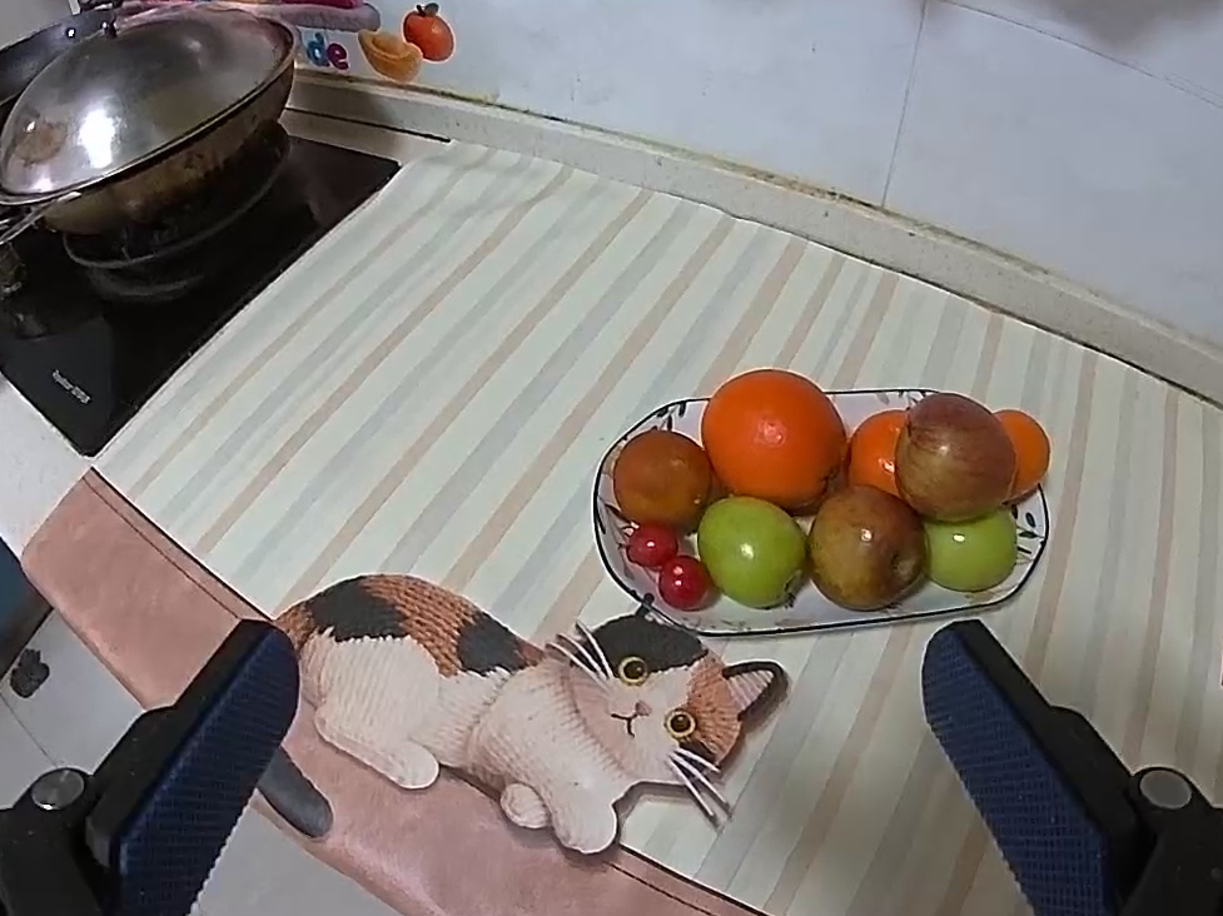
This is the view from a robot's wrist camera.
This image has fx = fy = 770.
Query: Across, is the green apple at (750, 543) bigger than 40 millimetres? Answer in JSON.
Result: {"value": true}
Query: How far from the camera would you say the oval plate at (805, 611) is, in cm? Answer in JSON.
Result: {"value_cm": 39.4}
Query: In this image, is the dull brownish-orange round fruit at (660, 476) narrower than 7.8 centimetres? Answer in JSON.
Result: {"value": true}
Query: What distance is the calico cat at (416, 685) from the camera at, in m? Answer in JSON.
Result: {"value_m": 0.388}
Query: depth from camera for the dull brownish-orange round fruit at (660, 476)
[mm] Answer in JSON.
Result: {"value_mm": 401}
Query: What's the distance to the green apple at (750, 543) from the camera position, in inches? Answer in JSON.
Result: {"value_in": 14.9}
